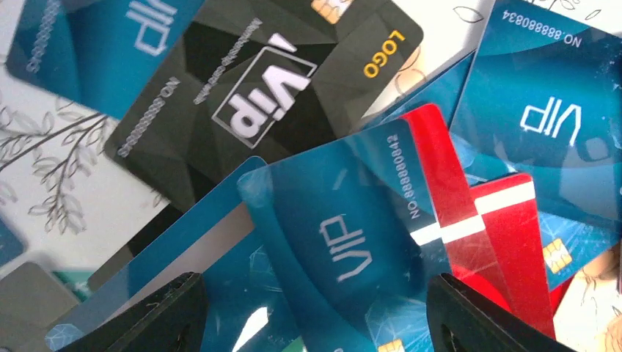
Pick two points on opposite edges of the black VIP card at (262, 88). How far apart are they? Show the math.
Physical size ~ 5.1 cm
Endpoints: (187, 29), (330, 141)
Size in the image = sqrt((330 - 187)**2 + (141 - 29)**2) = 182 px
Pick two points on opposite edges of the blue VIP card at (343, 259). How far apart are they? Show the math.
Physical size ~ 5.3 cm
Endpoints: (281, 282), (437, 225)
Size in the image = sqrt((437 - 281)**2 + (282 - 225)**2) = 166 px
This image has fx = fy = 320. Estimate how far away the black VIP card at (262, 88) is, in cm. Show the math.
Depth = focal length * physical size / size in the image = 320 * 5.1 / 182 = 9.0 cm
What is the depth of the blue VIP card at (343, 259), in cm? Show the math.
Depth = focal length * physical size / size in the image = 320 * 5.3 / 166 = 10.2 cm
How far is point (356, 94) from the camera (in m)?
0.094
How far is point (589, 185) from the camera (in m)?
0.105
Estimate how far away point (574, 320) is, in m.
0.120
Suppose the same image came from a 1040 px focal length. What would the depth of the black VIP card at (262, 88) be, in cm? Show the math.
Depth = focal length * physical size / size in the image = 1040 * 5.1 / 182 = 29.1 cm
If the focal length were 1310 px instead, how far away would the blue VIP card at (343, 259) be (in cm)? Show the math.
Depth = focal length * physical size / size in the image = 1310 * 5.3 / 166 = 41.8 cm
